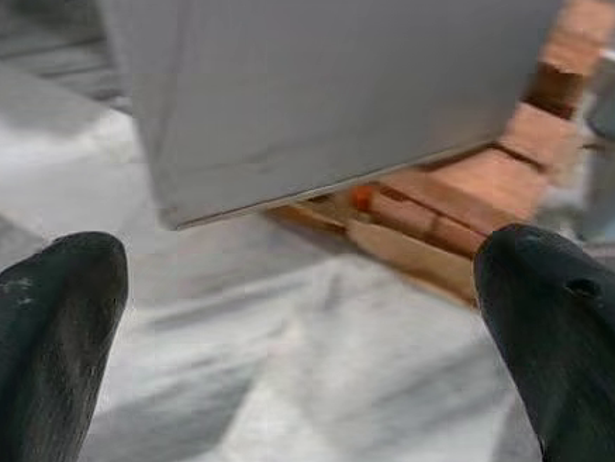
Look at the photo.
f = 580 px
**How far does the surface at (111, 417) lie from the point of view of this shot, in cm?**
76.3

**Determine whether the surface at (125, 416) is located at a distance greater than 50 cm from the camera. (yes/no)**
Yes

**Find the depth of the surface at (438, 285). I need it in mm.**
867

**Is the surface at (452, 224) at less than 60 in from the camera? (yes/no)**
Yes

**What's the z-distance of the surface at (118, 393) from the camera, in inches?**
30.8

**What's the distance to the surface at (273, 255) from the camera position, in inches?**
35.7

